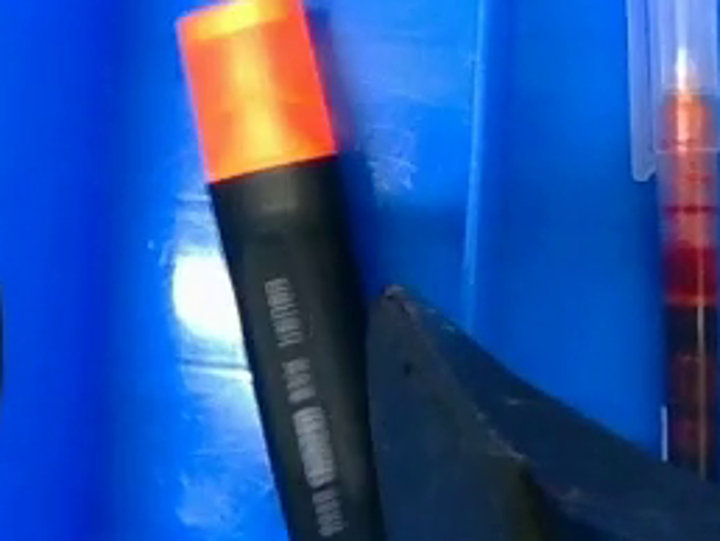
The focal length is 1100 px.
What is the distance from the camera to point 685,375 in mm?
198

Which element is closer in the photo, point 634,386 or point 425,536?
point 425,536

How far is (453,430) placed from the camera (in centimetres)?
9.9

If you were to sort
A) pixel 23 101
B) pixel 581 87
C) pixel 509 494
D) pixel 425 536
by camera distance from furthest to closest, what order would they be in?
pixel 581 87 → pixel 23 101 → pixel 425 536 → pixel 509 494

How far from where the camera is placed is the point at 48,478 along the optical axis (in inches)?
8.04

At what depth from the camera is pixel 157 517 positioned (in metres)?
0.226

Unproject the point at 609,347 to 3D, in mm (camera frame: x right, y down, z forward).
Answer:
(44, 13, 207)

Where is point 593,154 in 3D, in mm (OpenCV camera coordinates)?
(42, -21, 205)

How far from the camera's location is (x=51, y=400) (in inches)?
7.99

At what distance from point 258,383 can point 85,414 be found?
0.038 meters

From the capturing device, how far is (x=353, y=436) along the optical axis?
0.203 meters

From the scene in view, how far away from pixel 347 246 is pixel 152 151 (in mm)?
47

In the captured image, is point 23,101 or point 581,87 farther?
point 581,87

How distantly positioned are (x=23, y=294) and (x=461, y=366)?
102 mm

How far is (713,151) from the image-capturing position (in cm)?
19.6

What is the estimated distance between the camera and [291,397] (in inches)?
7.99

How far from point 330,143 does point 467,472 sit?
0.387 ft

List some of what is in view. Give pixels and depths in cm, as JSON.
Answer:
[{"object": "red pen", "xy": [679, 235], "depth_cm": 19.7}, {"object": "orange highlighter", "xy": [283, 313], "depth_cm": 20.1}]
